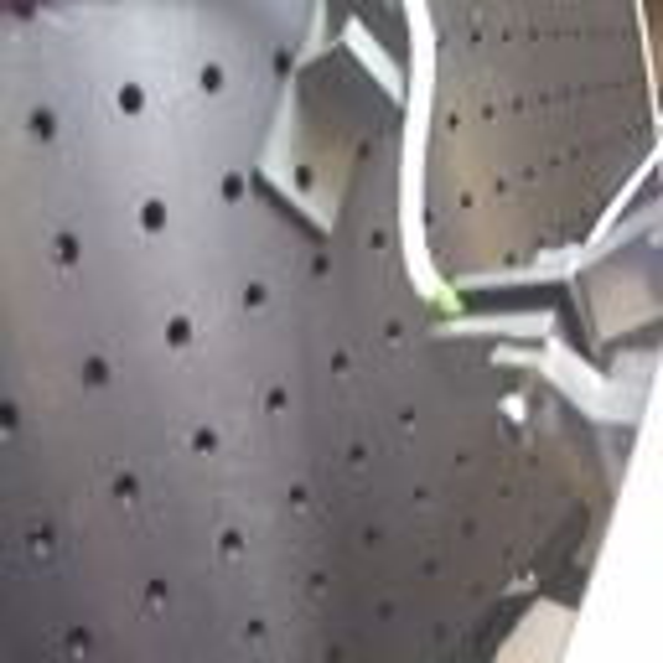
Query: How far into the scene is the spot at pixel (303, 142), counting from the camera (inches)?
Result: 6.4 inches
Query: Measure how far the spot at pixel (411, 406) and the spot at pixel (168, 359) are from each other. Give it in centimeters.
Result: 9.4 centimeters
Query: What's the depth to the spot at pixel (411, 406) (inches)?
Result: 7.9 inches
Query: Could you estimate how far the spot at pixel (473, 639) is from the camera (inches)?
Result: 44.6 inches
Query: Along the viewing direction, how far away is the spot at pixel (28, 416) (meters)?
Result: 0.121 meters
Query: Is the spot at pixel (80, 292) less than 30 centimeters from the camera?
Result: yes
